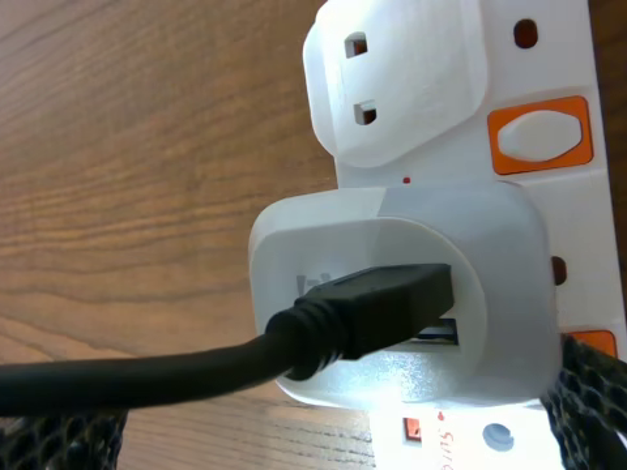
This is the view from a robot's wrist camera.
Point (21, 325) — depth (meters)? 0.280 meters, roughly.
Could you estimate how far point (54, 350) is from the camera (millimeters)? I'd say 262 millimeters.
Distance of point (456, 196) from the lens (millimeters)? Its depth is about 80 millimeters.
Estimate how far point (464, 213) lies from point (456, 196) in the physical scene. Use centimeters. About 0.4 centimeters, straight-line.
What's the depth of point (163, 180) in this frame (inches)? It's about 7.7 inches away.
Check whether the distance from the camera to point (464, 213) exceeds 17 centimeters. No.
